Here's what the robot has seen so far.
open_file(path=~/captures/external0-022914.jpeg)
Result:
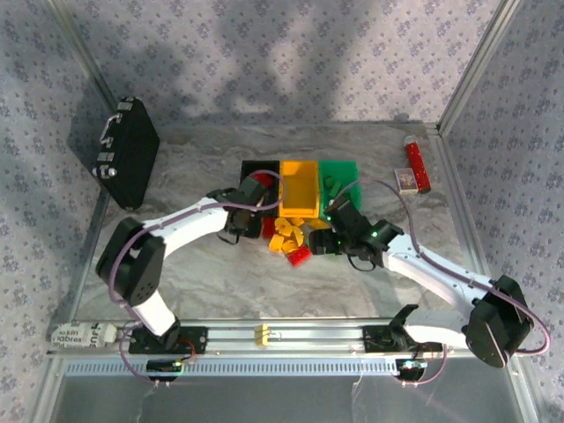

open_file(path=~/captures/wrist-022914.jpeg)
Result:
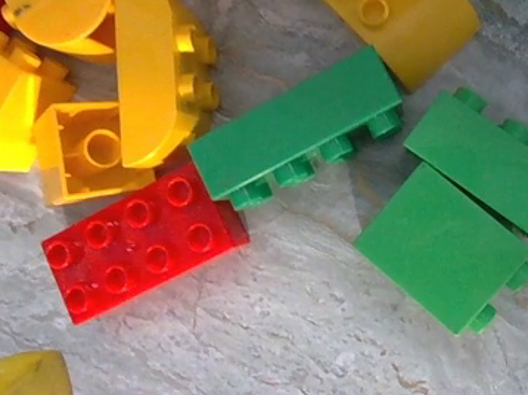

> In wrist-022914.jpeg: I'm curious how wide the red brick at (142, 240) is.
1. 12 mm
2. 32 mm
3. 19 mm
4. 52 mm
2.
